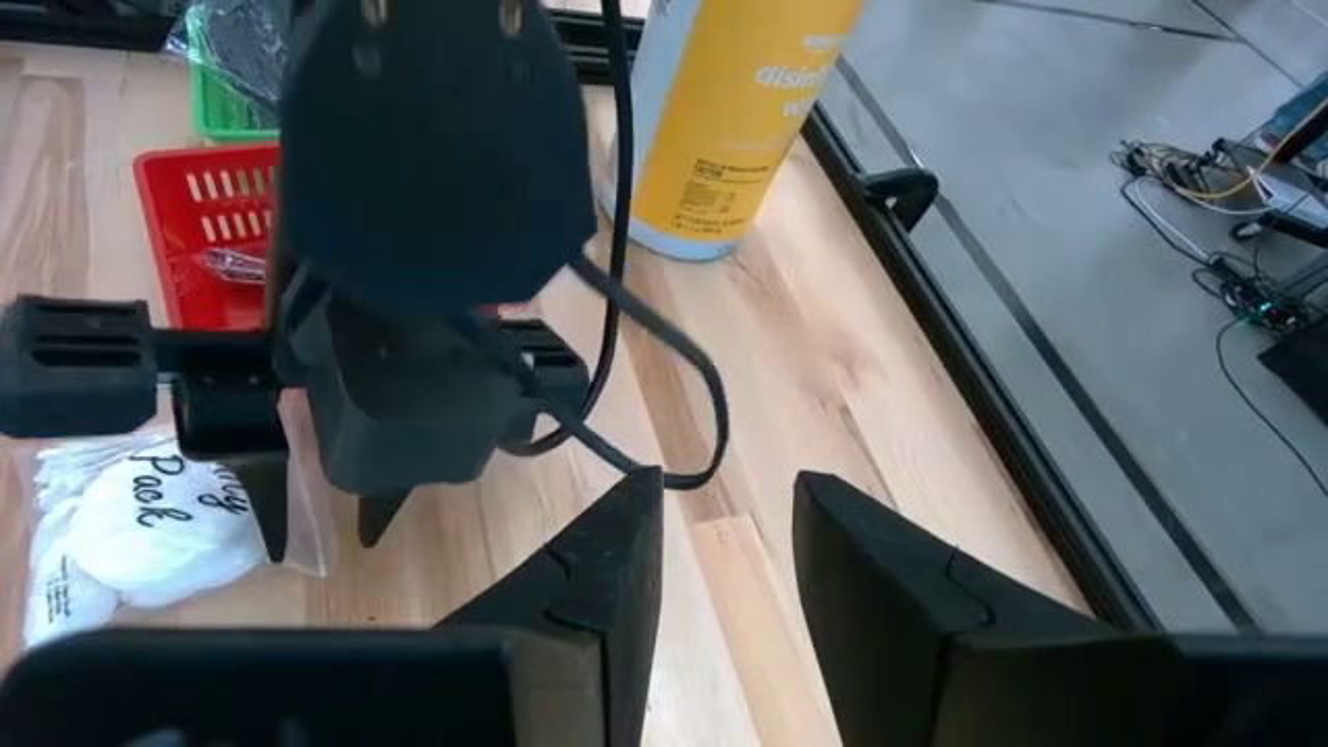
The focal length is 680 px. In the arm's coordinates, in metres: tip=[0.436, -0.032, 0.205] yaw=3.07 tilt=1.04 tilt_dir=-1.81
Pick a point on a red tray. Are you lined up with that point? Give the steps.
Red tray: pixel (204, 185)
Where the gripper would land if it went straight down: (545, 734)
Error right in the image ≈ -0.202 m
Error up in the image ≈ 0.225 m
Image right, in the arm's axes = (cos(yaw), sin(yaw)) = (cos(3.07), sin(3.07)) = (-0.997, 0.072)
Image up, in the arm's axes = (-sin(yaw), cos(yaw)) = (-0.072, -0.997)
Move = error right × image right + error up × image up = -0.202 × (-0.997, 0.072) + 0.225 × (-0.072, -0.997) = (0.185, -0.239) m
New position = tip + move = (0.436, -0.032) + (0.185, -0.239) = (0.621, -0.271) m
Distance to move = √(0.185² + (-0.239)²) = 0.302 m
Lined up (within 0.02 m)? 0.302 ≥ 0.02, so no
